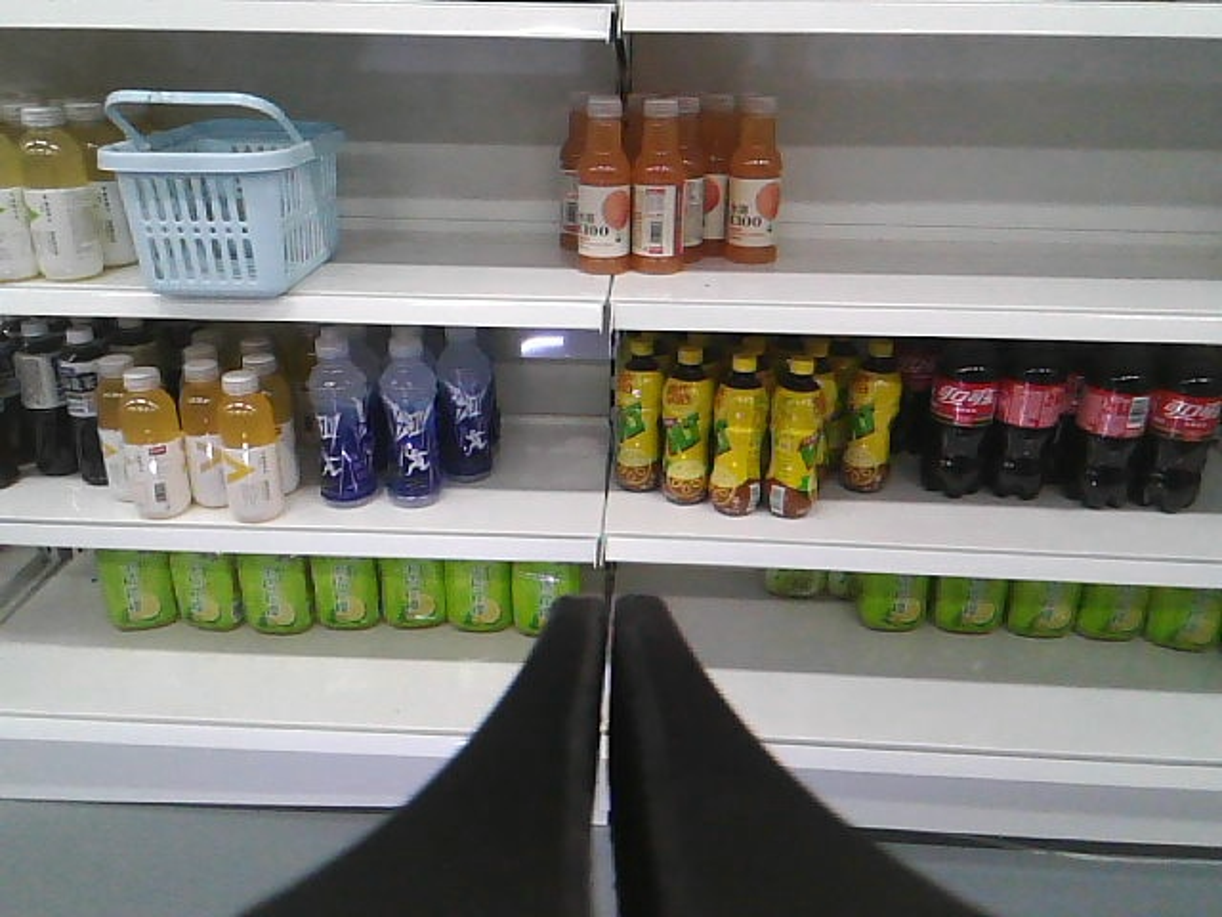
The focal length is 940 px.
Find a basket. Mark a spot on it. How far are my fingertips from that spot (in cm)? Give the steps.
Where the fingertips would meet: pixel (608, 665), depth ~ 12.0 cm
Basket: pixel (231, 195), depth ~ 95.8 cm
Ahead = object depth - fingertip depth = 95.8 - 12.0 = 83.8 cm
Right of the fingertips ~ -37.7 cm
Down from the fingertips ~ -26.5 cm
Straight-line distance = sqrt(ahead**2 + right**2 + down**2) = sqrt(83.8**2 + (-37.7)**2 + (-26.5)**2) = 95.6 cm
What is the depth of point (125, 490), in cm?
119.9
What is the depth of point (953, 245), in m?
1.277
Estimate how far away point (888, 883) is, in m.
0.062
